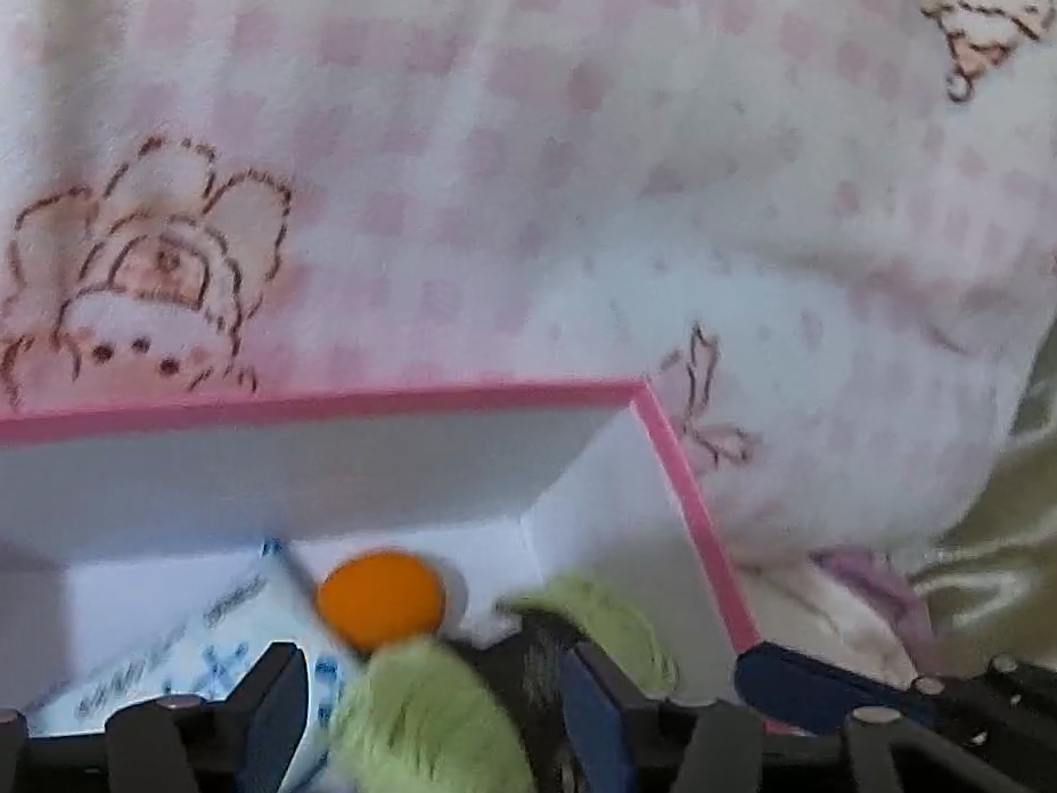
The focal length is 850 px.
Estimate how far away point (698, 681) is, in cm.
28.1
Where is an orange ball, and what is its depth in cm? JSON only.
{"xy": [380, 602], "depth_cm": 30.1}
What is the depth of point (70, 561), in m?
0.30
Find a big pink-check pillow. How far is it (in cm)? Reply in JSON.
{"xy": [418, 81], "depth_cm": 24.6}
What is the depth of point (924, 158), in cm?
28.8
